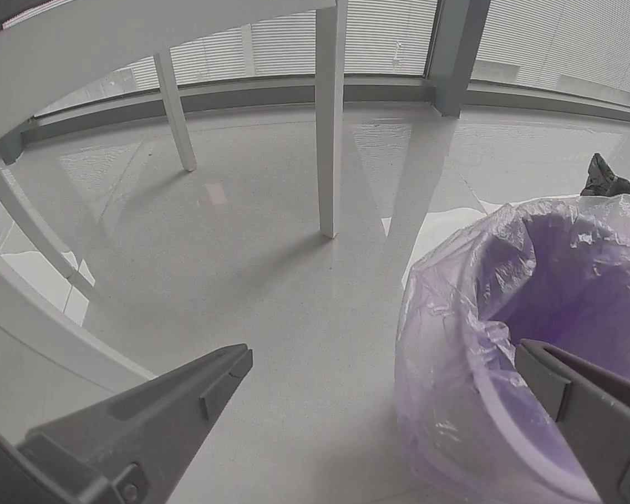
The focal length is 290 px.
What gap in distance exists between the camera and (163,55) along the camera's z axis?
435 millimetres

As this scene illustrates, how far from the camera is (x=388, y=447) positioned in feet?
1.014

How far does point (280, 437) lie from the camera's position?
0.329 m

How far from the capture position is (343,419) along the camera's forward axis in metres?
0.337

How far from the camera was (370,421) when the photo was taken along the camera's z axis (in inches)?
13.05

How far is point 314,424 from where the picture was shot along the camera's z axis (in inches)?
13.24

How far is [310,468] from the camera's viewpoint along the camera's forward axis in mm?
304

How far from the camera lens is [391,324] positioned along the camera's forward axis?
1.334 ft
